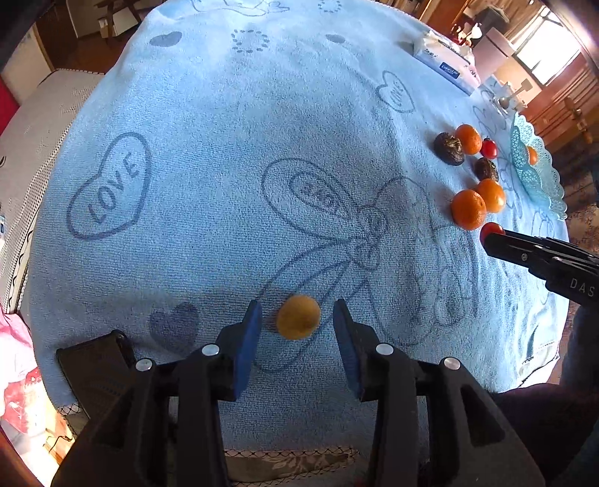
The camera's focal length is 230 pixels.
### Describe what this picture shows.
A black gripper reaches over a table covered with a blue patterned cloth, with a small yellowish round item between its jaws, and orange fruits, dark round items, a scalloped dish and a tissue-style box further back, while another black gripper comes in from the right.

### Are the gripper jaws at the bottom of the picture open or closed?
The gripper jaws are open.

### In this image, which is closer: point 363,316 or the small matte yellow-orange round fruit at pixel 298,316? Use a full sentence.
Looking at point 363,316 and the small matte yellow-orange round fruit at pixel 298,316, what sits nearer the lens is the small matte yellow-orange round fruit at pixel 298,316.

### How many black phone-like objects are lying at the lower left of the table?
There is one black phone-like object there.

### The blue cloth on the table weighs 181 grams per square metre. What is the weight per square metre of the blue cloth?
181 grams per square metre

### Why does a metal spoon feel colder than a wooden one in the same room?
Metal conducts heat away from your hand faster than wood does.

